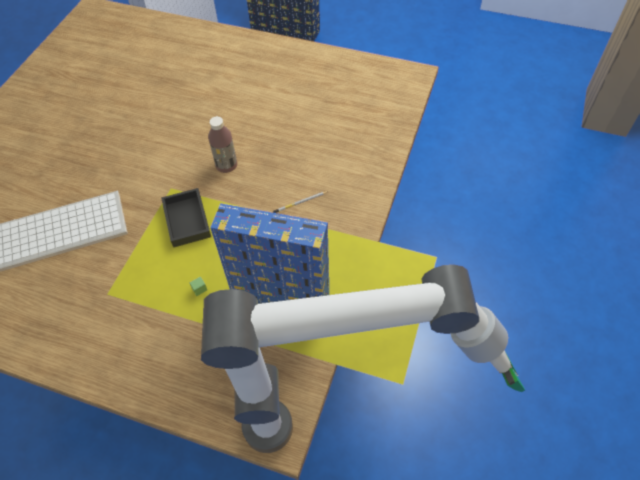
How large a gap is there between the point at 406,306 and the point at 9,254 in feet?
3.205

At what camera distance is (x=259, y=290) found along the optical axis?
1.182 meters

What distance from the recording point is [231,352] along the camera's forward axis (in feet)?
2.348

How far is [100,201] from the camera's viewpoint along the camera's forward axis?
1409 mm

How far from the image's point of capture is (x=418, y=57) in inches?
105.43

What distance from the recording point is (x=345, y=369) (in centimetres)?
185.6

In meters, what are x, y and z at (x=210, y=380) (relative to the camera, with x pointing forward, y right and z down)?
(1.170, -0.219, 0.281)

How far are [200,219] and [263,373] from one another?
0.618 meters

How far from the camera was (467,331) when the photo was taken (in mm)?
873

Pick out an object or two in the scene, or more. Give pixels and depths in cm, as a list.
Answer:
- bottle [222,146]: 139.3 cm
- box [272,253]: 104.9 cm

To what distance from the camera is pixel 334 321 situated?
774 mm

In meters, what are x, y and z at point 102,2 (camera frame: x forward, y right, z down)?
(1.884, -0.699, -0.764)

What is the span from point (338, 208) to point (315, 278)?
1.147 ft

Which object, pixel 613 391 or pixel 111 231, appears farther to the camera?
pixel 613 391

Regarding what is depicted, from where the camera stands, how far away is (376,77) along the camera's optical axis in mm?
1653

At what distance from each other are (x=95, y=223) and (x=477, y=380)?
121.0 centimetres

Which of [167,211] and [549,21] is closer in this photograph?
[167,211]

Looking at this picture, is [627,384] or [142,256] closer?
[142,256]
